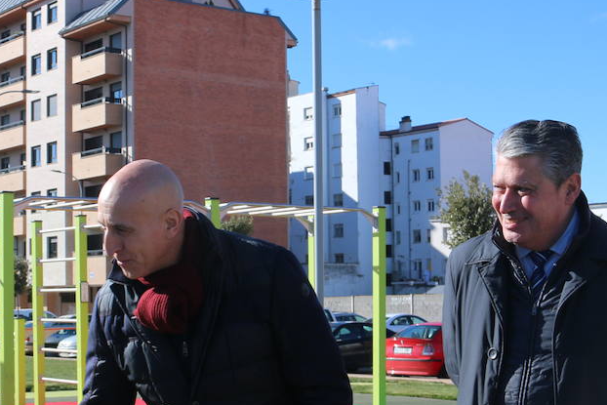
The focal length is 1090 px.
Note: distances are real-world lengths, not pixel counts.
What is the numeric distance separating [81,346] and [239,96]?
47.1m

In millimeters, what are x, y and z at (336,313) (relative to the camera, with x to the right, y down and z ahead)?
(1176, 4047, 39883)

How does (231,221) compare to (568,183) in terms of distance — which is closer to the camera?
(568,183)

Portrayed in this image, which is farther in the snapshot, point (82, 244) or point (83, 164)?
point (83, 164)

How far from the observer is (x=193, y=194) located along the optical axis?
193 feet

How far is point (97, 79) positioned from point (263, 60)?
9.62 m

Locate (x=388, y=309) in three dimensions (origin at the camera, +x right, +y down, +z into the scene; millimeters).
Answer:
(3951, 5010, 51329)

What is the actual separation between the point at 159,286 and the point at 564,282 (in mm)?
1123

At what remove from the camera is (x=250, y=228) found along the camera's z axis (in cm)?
4968

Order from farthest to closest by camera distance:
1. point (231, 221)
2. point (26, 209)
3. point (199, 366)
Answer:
point (231, 221), point (26, 209), point (199, 366)

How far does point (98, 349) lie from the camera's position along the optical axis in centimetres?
331

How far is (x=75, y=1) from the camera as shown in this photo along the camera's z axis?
59.2 m

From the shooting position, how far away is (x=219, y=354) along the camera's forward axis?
2944 millimetres

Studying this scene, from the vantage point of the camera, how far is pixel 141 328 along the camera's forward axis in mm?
3037

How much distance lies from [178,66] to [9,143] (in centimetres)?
1196

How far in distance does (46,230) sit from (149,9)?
4439 cm

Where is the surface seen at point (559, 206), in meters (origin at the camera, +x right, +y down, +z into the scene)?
(0.72, 0.01, 3.16)

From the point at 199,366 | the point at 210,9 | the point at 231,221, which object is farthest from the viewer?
the point at 210,9

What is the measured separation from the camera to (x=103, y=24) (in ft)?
183

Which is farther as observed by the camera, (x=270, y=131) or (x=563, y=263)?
(x=270, y=131)

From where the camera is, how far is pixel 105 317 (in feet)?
10.7

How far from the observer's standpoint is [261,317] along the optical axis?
9.81ft

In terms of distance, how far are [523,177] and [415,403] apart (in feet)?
44.3
